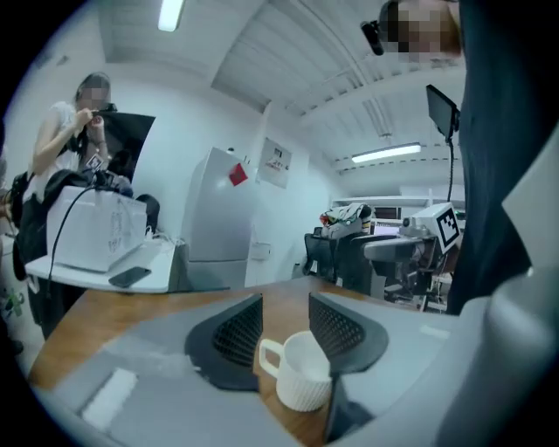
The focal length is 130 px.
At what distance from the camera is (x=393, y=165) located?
2046 mm

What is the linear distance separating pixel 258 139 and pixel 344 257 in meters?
1.722

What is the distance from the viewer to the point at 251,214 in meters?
1.187

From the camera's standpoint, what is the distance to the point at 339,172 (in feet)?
9.692

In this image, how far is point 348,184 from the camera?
2836 millimetres

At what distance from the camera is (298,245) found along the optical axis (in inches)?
84.02

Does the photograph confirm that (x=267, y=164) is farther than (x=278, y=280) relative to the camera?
No

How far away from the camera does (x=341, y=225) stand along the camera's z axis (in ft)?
2.842

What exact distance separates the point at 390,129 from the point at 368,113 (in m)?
0.413

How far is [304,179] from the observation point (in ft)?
6.721

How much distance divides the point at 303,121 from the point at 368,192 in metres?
2.048

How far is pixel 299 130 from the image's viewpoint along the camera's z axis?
6.091 ft

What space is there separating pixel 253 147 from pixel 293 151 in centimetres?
61.8

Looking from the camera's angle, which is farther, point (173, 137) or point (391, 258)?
point (173, 137)

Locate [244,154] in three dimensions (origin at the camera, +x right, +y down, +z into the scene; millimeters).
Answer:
(-475, -908, 1544)

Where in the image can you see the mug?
[303,371]

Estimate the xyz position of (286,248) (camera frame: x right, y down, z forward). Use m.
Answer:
(0.075, 0.349, 1.968)

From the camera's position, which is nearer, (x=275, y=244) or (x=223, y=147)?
(x=223, y=147)
